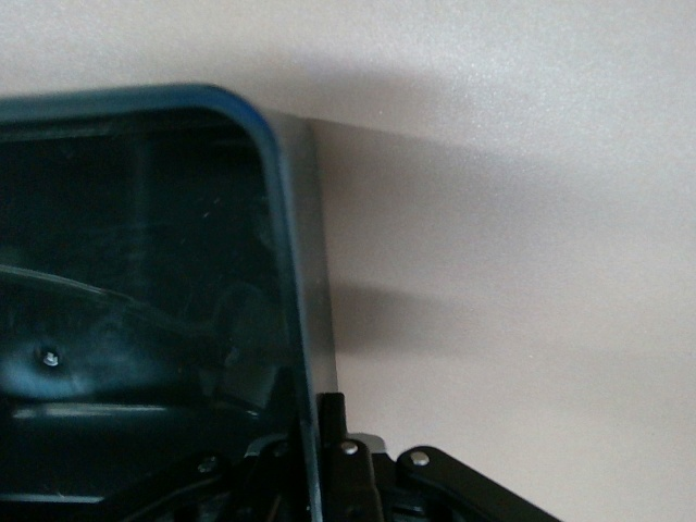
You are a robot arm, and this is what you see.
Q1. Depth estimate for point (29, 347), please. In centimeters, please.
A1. 22.3 centimetres

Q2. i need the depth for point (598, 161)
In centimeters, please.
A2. 16.5 centimetres

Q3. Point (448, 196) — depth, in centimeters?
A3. 17.6 centimetres

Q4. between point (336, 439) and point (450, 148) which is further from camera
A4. Point (450, 148)

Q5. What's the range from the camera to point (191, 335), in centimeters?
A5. 21.3 centimetres

